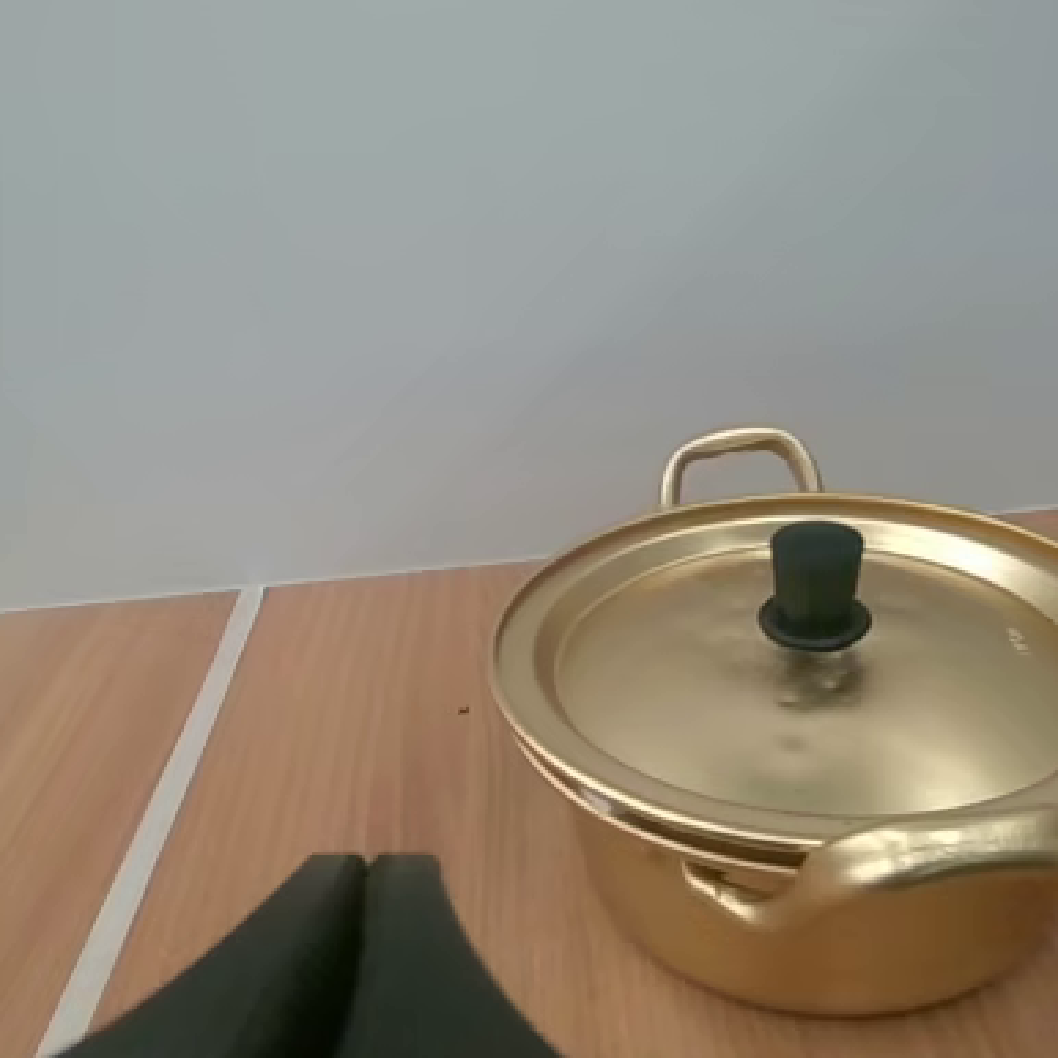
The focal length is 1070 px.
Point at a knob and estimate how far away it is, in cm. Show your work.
Location: (815, 615)
Edges: (815, 522), (815, 650)
Apparent size = 650 - 522 = 128 px
Actual size ≈ 3.2 cm
Distance = focal length · actual size / apparent size = 1070 · 3.2 / 128 = 26.8 cm
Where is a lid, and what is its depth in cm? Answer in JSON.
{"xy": [785, 670], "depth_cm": 26.3}
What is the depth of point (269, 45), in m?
0.39
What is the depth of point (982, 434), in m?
0.46
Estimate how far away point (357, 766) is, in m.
0.38
